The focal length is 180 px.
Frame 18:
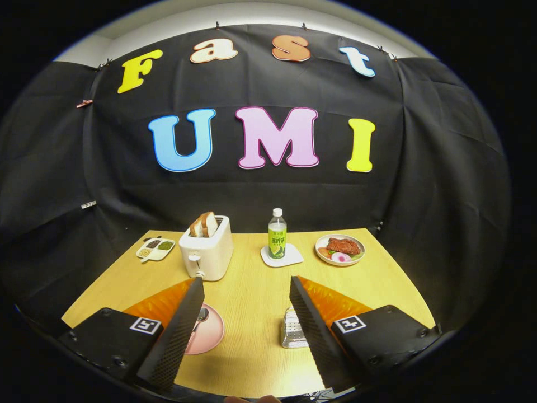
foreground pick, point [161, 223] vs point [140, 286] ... point [140, 286]
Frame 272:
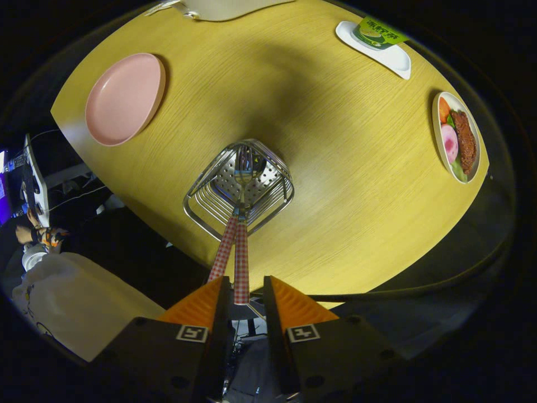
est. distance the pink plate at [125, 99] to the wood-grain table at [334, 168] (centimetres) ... 36
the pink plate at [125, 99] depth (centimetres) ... 19
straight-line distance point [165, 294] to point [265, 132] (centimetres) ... 40
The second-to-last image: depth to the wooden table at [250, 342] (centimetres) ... 30
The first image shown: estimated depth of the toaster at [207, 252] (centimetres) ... 48
